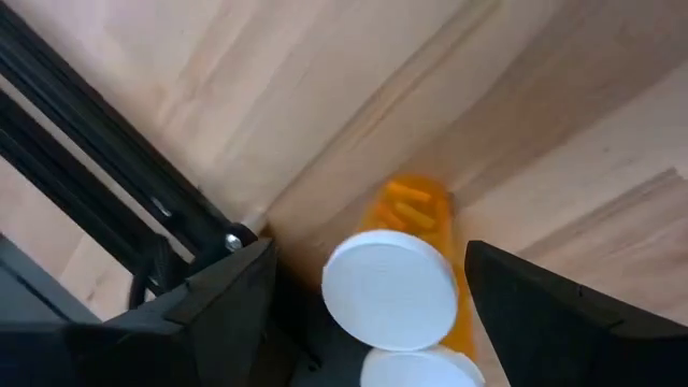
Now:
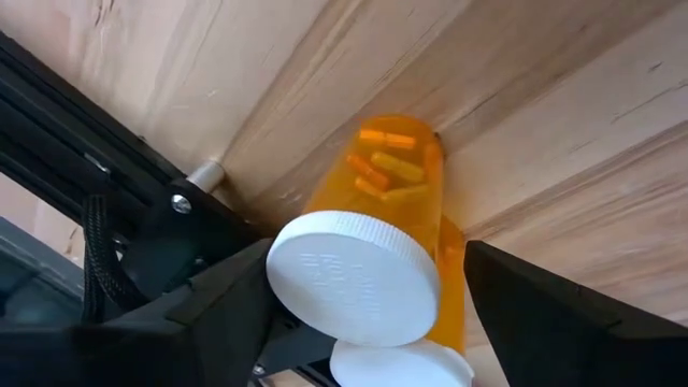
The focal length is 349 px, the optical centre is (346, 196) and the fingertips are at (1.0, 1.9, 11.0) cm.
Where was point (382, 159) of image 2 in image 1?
[403, 208]
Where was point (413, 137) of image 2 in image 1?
[429, 193]
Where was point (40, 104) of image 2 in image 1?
[126, 157]
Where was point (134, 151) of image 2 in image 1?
[193, 199]
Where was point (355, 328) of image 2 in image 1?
[386, 334]
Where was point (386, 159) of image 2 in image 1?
[406, 208]
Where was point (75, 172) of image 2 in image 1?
[136, 216]
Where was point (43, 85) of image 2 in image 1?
[131, 143]
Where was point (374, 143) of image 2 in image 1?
[398, 195]
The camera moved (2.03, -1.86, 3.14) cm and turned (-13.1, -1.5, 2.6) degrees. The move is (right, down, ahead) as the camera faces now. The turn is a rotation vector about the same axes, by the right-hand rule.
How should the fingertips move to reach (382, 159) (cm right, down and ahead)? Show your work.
Same point in image 1: (403, 208)
Lens distortion: small
With the camera's turn undone = (403, 208) rotated by (13.1, 1.5, -2.6) degrees = (412, 124)
Disparity in y = 124 - 159 = -35 px
Pixels from centre = 124 - 196 = -72 px
Depth = (focal length * move down - pixels from centre * move ahead) / disparity = (349 * (-1.86) - (-72) * 3.14) / (-35) = (-649.14 - (-226.08)) / (-35) = -423.06 / (-35) = 12.1 cm
Right of the camera = (x - centre x) * depth / focal length = (382 - 346) * 12.1 / 349 = 1.2 cm
Down from the camera = (y - centre y) * depth / focal length = (159 - 196) * 12.1 / 349 = -1.3 cm
From the fingertips = (right, down, depth) - fingertips = (1.2, -1.3, 12.1) - (1.0, 1.9, 11.0) = (0.2, -3.2, 1.1) cm
Between the fingers? no
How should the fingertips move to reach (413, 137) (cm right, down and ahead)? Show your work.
Same point in image 1: (429, 193)
Lens distortion: small
With the camera's turn undone = (429, 193) rotated by (13.1, 1.5, -2.6) degrees = (439, 107)
Disparity in y = 107 - 137 = -30 px
Pixels from centre = 107 - 196 = -89 px
Depth = (focal length * move down - pixels from centre * move ahead) / disparity = (349 * (-1.86) - (-89) * 3.14) / (-30) = (-649.14 - (-279.46)) / (-30) = -369.68 / (-30) = 12.3 cm
Right of the camera = (x - centre x) * depth / focal length = (413 - 346) * 12.3 / 349 = 2.4 cm
Down from the camera = (y - centre y) * depth / focal length = (137 - 196) * 12.3 / 349 = -2.1 cm
From the fingertips = (right, down, depth) - fingertips = (2.4, -2.1, 12.3) - (1.0, 1.9, 11.0) = (1.4, -4.0, 1.3) cm
Between the fingers? no
